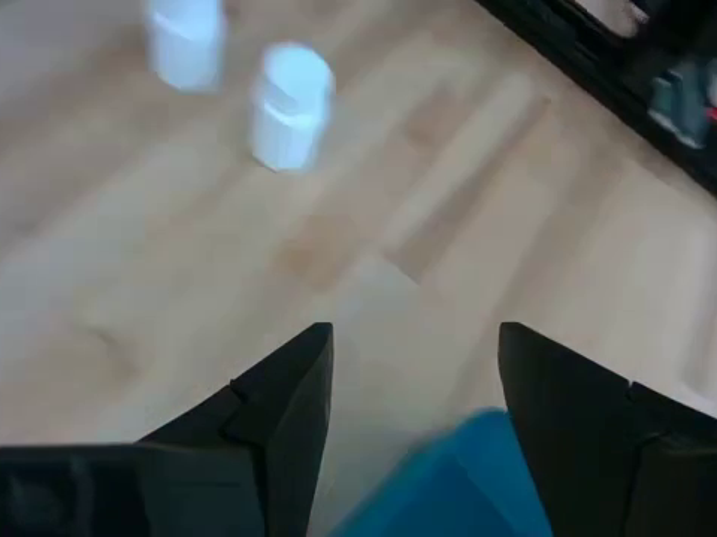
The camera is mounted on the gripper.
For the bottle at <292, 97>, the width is 2 in.
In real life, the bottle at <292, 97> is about 3 in long.
